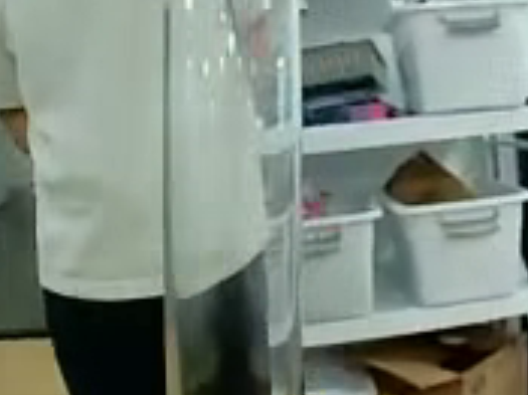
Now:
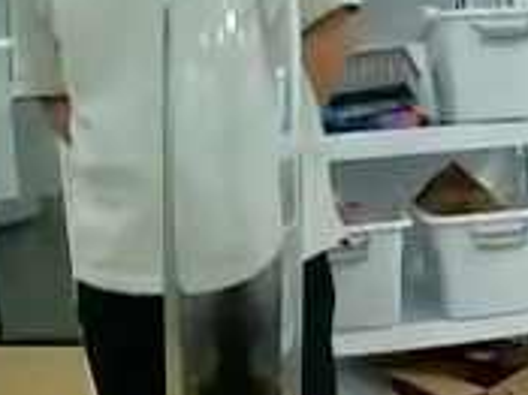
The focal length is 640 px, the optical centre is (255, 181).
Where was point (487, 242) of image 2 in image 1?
[456, 230]
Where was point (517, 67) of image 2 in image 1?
[483, 57]
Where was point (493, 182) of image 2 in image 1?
[460, 169]
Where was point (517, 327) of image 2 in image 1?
[488, 312]
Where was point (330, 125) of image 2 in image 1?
[304, 118]
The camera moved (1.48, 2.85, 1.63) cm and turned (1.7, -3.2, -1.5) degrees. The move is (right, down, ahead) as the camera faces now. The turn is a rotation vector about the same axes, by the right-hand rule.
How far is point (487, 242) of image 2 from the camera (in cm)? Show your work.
In image 1: (456, 230)
Lens distortion: too large to triangulate
Depth by eye ≈ 124.2 cm
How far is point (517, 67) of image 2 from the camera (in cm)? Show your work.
In image 1: (483, 57)
Lens distortion: too large to triangulate
Depth by eye ≈ 122.3 cm
